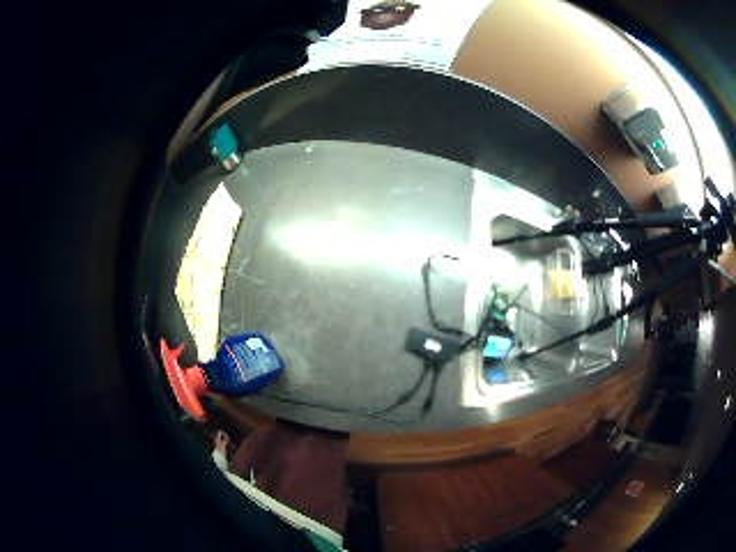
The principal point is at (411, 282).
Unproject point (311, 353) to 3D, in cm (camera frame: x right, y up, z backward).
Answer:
(-18.1, -12.9, -27.4)

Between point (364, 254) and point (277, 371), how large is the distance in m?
0.270

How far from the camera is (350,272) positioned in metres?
0.313

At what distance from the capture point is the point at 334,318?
0.292 m

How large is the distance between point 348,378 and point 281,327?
0.157 metres

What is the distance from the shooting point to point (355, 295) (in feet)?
1.004

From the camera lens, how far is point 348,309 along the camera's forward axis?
29.9cm

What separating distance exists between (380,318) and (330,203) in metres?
0.266

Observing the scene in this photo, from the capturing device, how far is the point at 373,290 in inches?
12.28

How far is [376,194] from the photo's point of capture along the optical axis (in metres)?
0.354

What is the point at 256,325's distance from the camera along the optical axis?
266mm

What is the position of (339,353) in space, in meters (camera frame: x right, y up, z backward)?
(-0.128, -0.126, -0.282)

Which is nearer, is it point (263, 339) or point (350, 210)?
point (263, 339)

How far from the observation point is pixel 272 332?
26.7 centimetres

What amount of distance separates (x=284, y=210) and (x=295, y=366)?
12.99 inches

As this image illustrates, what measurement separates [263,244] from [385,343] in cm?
33.0

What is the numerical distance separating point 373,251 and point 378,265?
0.029 m

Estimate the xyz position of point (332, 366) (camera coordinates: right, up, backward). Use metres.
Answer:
(-0.142, -0.152, -0.276)

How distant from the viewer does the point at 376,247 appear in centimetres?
32.9
